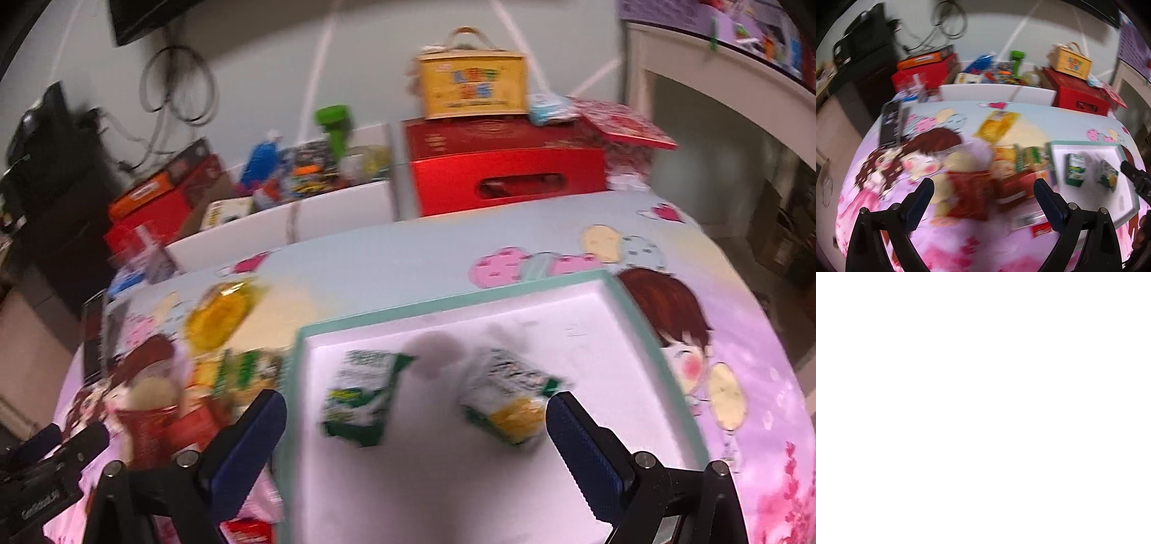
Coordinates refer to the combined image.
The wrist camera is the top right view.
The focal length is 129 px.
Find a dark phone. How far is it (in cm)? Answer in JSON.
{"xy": [890, 123], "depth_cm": 29.5}
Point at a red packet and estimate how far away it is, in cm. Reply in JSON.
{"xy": [971, 190], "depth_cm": 17.2}
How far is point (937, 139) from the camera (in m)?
0.30
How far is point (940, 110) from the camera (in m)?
0.37
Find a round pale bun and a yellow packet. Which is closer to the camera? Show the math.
Round pale bun: at (958, 159), depth ≈ 21.3 cm
Yellow packet: at (997, 125), depth ≈ 26.5 cm
Compare the depths: 21.3 < 26.5
Closer: round pale bun
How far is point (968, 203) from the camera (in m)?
0.17
